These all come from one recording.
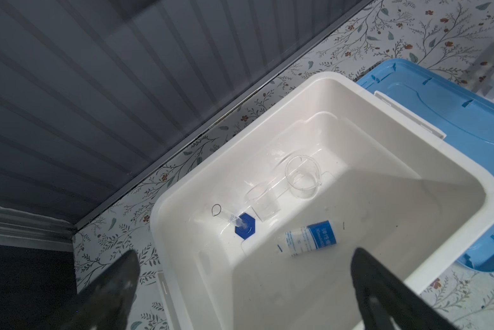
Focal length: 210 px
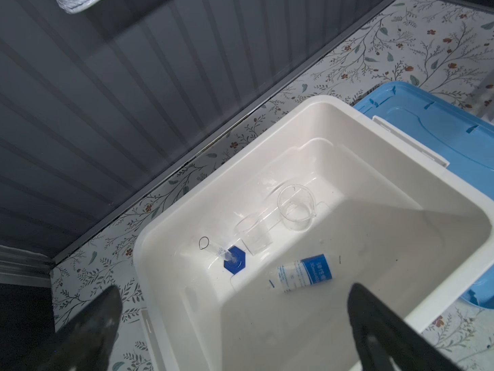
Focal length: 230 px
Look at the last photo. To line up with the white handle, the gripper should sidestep right.
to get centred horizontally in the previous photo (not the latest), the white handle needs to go left.
